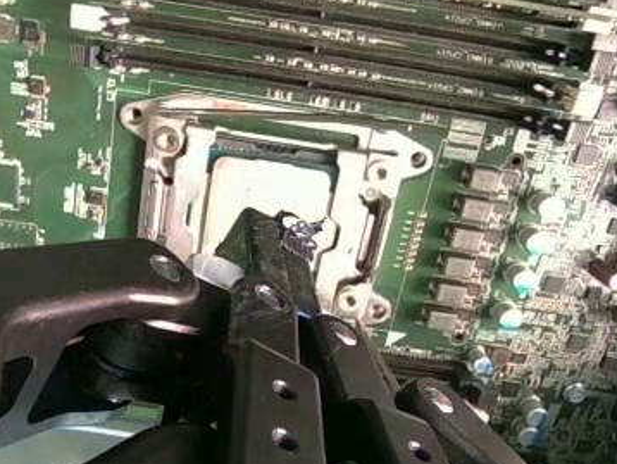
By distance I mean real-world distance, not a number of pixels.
The point at (414, 54) and the point at (490, 31) are 2.3 cm apart.
The estimated depth of the point at (92, 275) from the camera is 9.9 cm.
Judging by eye, the point at (414, 54) is 22.0 cm from the camera.
The distance from the camera to the point at (14, 309) is 8.3 cm.
In the depth comparison of the point at (474, 397) and the point at (130, 273), the closer one is the point at (130, 273).
